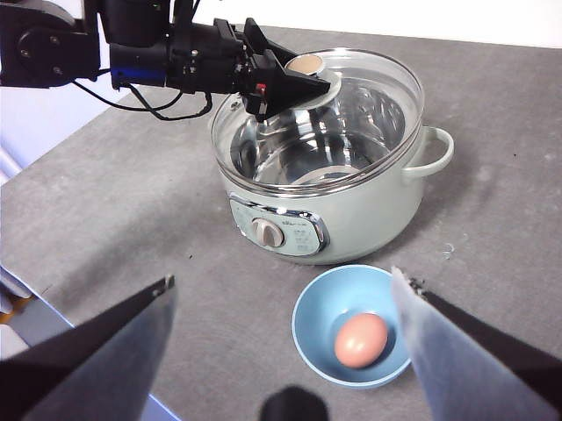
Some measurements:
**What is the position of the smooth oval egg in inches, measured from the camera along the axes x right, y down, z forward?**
[2.7, 5.0, 14.6]

